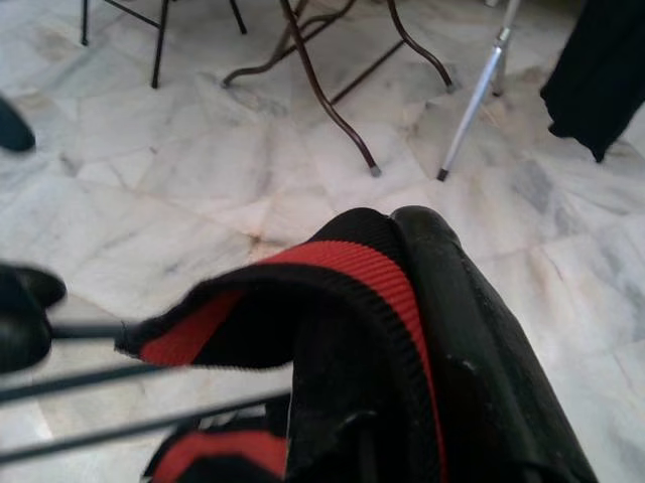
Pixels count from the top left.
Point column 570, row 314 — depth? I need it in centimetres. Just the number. 82.1
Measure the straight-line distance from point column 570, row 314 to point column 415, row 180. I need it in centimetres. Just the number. 44.2
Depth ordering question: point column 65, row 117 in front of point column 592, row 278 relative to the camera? no
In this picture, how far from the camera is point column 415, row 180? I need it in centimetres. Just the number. 98.9
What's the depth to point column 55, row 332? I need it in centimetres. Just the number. 14.3
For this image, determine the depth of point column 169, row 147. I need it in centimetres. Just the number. 105.2
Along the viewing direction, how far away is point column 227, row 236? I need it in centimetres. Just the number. 91.5
